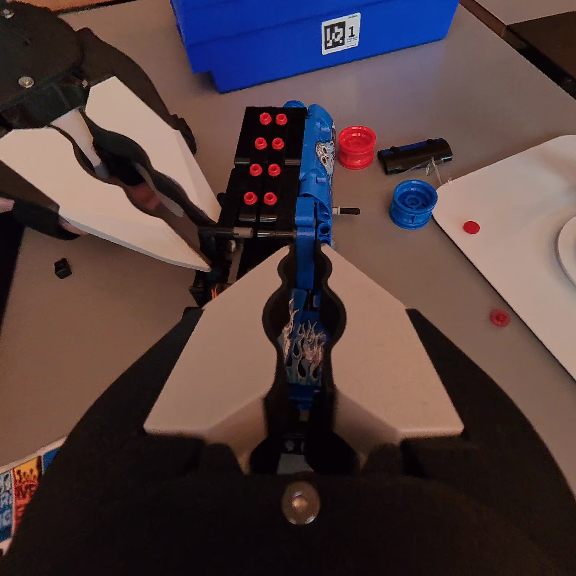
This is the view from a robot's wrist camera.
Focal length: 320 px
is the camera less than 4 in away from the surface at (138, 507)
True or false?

True

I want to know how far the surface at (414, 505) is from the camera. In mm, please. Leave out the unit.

49

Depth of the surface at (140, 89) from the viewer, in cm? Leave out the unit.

16.1

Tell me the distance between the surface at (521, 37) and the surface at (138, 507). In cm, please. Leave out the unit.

51.1

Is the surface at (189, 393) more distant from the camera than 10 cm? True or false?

False

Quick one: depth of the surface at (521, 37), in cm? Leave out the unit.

33.9

